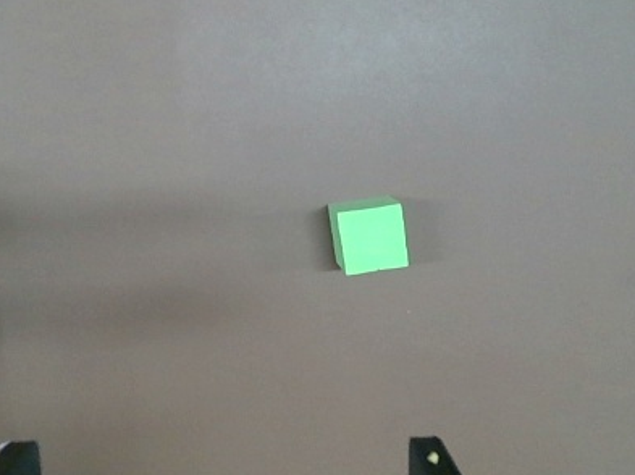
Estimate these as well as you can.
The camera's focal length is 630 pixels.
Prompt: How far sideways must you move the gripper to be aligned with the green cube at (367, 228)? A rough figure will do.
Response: Right 4 in.

